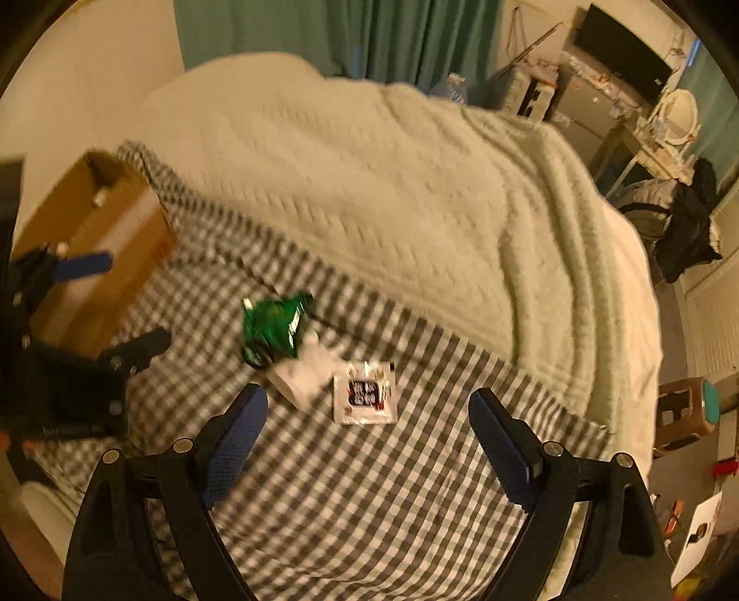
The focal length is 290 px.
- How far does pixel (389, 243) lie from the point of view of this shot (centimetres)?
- 28.0 centimetres.
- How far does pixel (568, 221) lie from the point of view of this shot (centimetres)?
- 32.9 centimetres.
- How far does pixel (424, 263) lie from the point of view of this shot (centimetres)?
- 27.4 centimetres.
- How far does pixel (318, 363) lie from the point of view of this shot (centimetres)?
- 24.9 centimetres.
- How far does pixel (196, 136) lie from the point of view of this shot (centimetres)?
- 35.5 centimetres.
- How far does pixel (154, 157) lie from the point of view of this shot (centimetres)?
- 33.2 centimetres.
